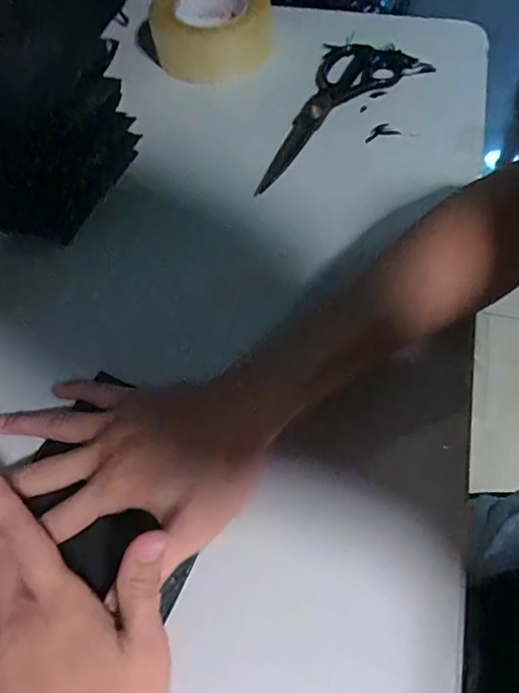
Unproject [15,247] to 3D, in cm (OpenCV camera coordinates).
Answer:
(-21.6, -8.8, 47.5)

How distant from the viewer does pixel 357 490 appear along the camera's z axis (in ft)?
1.015

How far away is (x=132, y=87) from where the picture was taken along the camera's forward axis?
62.3cm

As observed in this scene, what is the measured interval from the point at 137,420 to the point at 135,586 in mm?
99

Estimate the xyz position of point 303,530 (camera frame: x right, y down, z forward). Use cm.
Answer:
(2.5, 10.3, 30.1)

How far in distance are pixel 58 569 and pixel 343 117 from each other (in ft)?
1.518

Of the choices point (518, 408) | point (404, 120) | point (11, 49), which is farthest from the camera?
point (518, 408)

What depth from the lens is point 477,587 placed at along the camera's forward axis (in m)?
0.413

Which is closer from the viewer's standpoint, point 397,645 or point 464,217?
point 397,645

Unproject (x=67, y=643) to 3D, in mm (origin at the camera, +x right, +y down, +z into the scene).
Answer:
(-89, 138, 251)

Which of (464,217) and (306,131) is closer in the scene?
(464,217)

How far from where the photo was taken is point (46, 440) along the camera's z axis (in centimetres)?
35.4

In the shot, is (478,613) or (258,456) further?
(478,613)

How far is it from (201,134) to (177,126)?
0.029 m

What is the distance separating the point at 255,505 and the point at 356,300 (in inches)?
6.06

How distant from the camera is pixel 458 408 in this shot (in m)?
0.351

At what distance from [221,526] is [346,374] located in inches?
5.05

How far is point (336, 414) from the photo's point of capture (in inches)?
13.83

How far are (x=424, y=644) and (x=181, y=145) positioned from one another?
22.32 inches

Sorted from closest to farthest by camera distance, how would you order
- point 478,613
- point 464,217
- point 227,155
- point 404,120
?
point 464,217 → point 478,613 → point 404,120 → point 227,155

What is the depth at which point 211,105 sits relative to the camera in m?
0.600

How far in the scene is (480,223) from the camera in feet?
1.109

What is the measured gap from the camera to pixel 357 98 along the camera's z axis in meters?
0.545
